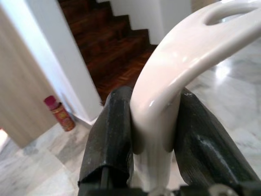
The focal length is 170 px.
In the real scene, point 68,71 and the red spray can at pixel 60,112 are separated by 402 millimetres, point to point.
The distance from the camera to the red spray can at pixel 60,112 comes out to 1220 millimetres.
Judging by eye, point 68,71 is 962 millimetres from the camera.
